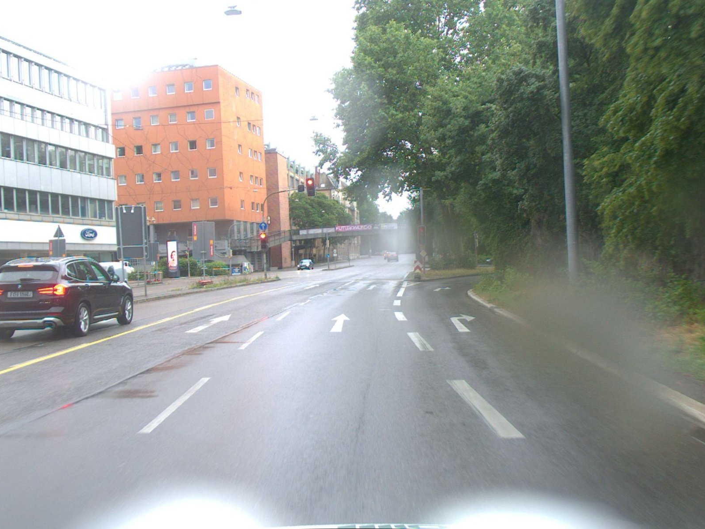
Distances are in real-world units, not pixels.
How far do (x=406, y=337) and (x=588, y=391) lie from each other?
637 cm

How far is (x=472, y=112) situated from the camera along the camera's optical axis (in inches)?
1154

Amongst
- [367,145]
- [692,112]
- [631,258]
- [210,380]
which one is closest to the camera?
[210,380]

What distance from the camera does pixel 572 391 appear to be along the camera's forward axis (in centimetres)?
827

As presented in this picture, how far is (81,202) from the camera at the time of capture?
5780cm

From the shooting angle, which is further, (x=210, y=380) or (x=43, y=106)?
(x=43, y=106)

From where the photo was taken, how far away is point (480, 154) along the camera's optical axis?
31265mm

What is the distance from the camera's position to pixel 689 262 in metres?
17.5

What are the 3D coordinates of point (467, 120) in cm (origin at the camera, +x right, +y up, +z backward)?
(481, 575, -2967)

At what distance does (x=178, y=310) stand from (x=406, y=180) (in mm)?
42770

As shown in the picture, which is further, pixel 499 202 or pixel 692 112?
pixel 499 202

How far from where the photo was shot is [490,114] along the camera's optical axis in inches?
967

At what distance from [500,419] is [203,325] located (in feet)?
37.7

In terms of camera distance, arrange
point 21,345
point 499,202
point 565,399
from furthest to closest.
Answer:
1. point 499,202
2. point 21,345
3. point 565,399

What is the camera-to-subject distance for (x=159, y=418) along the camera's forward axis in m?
6.89

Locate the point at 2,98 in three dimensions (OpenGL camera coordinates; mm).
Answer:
(-26304, 11886, -53567)

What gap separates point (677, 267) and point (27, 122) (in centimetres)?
5269

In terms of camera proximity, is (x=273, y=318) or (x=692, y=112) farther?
(x=273, y=318)

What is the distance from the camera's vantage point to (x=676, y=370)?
8831mm

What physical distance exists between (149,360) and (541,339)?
7022 millimetres

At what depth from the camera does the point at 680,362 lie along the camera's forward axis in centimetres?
900

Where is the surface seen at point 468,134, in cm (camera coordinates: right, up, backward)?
(506, 540, -3103)

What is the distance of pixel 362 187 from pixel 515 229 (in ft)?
82.4
